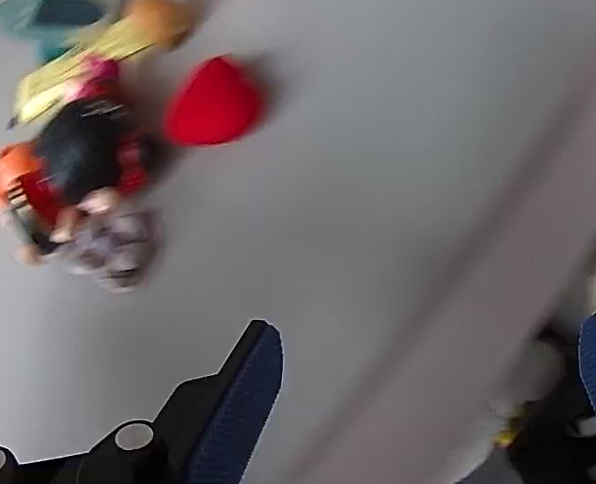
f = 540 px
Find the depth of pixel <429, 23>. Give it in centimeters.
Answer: Roughly 23.1cm
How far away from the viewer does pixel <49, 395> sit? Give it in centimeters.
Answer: Roughly 24.4cm
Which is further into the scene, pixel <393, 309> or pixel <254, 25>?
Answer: Pixel <254, 25>
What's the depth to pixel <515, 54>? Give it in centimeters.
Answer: Roughly 20.1cm
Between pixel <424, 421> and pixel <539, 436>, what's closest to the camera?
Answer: Pixel <424, 421>
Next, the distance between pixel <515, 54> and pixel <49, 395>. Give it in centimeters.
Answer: Roughly 26.9cm
